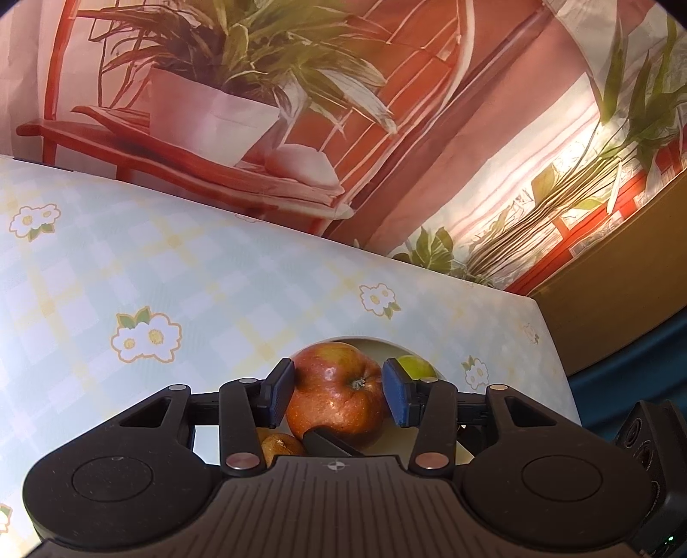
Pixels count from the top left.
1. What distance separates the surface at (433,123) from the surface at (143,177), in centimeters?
The Euclidean distance from the surface at (433,123) to the surface at (143,177) measures 31.4 centimeters.
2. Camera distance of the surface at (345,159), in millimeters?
The camera sees the surface at (345,159) at a depth of 313 millimeters.
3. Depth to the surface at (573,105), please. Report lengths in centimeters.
The depth of the surface at (573,105) is 24.7 centimeters.
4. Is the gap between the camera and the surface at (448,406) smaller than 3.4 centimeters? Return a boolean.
False
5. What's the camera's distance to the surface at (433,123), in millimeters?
The surface at (433,123) sits 282 millimeters from the camera.
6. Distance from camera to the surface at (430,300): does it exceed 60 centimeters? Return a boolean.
False
